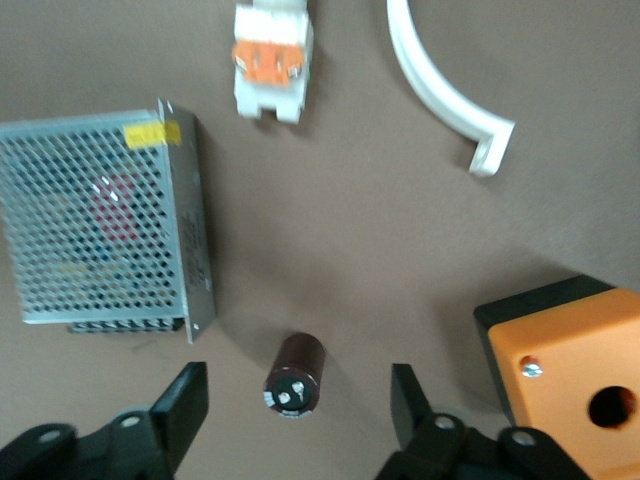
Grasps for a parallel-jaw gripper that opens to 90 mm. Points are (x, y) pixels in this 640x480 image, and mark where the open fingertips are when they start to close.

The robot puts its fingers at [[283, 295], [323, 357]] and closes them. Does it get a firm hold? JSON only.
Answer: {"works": false, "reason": "finger_hits_object"}

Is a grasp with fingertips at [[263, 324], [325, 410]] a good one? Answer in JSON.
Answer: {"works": true}

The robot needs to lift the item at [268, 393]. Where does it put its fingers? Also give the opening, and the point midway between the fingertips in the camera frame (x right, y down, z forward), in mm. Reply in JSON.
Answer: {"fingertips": [[257, 352], [341, 379]], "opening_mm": 51, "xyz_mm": [-14, 71, 226]}

